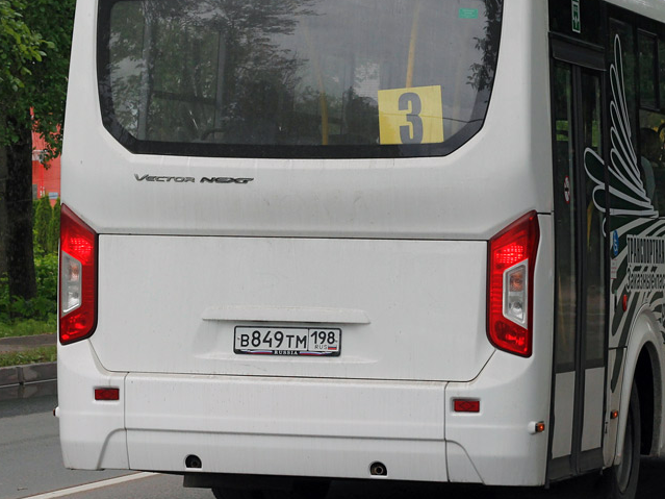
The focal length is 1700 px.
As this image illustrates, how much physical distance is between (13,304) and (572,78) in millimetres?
20980

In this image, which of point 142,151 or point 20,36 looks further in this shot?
point 20,36

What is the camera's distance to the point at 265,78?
26.1ft

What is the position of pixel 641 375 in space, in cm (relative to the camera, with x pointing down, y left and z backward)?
(68, -167, -920)

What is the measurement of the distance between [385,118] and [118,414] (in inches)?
71.9

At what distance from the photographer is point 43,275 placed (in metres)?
32.7

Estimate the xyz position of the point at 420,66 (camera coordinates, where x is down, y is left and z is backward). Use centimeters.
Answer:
(-83, -40, -772)

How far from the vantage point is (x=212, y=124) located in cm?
794

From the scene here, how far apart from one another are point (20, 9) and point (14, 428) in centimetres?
810

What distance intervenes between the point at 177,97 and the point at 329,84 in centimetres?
74

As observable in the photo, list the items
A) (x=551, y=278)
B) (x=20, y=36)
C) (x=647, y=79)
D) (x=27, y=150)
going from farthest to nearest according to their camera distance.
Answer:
1. (x=27, y=150)
2. (x=20, y=36)
3. (x=647, y=79)
4. (x=551, y=278)

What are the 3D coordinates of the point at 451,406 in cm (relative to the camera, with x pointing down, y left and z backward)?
(69, -52, -748)

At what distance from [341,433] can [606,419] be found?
1537mm

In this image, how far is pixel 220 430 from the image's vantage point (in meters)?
7.74

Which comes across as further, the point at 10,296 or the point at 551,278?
the point at 10,296

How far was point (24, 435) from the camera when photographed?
43.1 ft

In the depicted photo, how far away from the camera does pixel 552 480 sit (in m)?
7.71

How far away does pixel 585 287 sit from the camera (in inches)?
316

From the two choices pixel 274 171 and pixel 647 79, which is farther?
pixel 647 79

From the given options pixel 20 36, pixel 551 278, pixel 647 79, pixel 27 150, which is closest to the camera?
pixel 551 278

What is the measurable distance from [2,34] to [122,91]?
12.0 meters

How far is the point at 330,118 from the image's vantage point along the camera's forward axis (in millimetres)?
7803

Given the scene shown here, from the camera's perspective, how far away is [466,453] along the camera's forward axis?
7442 millimetres
